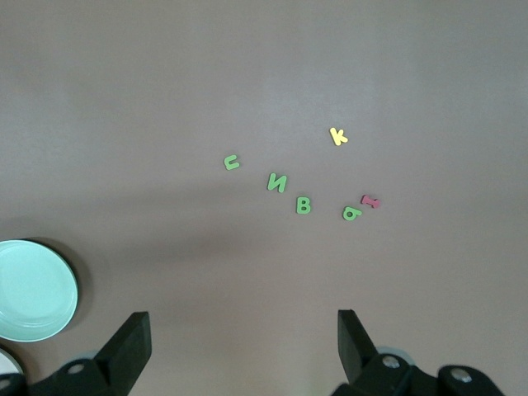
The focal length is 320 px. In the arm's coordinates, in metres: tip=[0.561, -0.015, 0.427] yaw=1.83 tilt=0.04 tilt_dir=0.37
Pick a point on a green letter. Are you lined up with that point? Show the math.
Green letter: at (274, 181)
Going straight down, the gripper lands at: (256, 196)
Offset right in the image ≈ 0.033 m
Offset up in the image ≈ 0.026 m
Image right, in the arm's axes = (cos(yaw), sin(yaw)) = (cos(1.83), sin(1.83)) = (-0.256, 0.967)
Image up, in the arm's axes = (-sin(yaw), cos(yaw)) = (-0.967, -0.256)
Move = offset right · image right + offset up · image up = 0.033 · (-0.256, 0.967) + 0.026 · (-0.967, -0.256) = (-0.034, 0.025) m
Target = tip + move = (0.561, -0.015) + (-0.034, 0.025) = (0.527, 0.010) m
Length of the move = √((-0.034)² + 0.025²) = 0.042 m
Lined up (within 0.02 m)? 0.042 ≥ 0.02, so no
